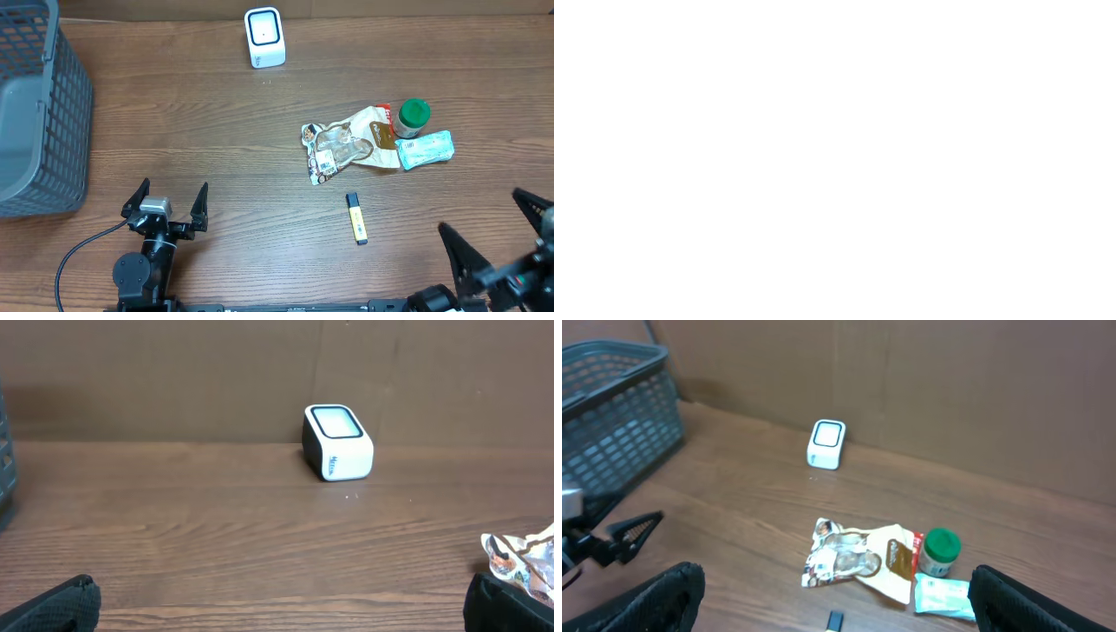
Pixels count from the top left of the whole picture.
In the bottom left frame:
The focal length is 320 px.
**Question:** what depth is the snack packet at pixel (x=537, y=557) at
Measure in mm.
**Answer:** 347

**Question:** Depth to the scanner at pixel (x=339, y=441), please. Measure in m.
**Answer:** 0.495

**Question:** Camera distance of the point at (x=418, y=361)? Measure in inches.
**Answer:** 23.4

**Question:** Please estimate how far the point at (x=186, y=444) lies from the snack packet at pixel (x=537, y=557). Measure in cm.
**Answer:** 53.2

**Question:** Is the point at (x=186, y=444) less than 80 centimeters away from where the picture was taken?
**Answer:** Yep

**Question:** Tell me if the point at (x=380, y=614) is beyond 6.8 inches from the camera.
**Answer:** Yep

